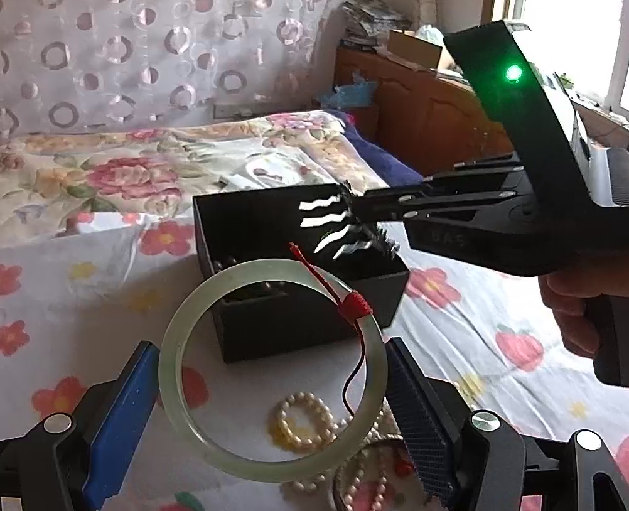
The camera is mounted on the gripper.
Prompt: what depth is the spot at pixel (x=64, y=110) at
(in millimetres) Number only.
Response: 1547

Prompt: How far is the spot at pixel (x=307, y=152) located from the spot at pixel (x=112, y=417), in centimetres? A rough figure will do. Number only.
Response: 119

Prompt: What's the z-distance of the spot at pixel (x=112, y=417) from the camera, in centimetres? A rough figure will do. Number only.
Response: 7

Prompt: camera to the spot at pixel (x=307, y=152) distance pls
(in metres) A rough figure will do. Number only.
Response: 1.21

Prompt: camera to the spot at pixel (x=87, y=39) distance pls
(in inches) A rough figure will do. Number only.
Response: 55

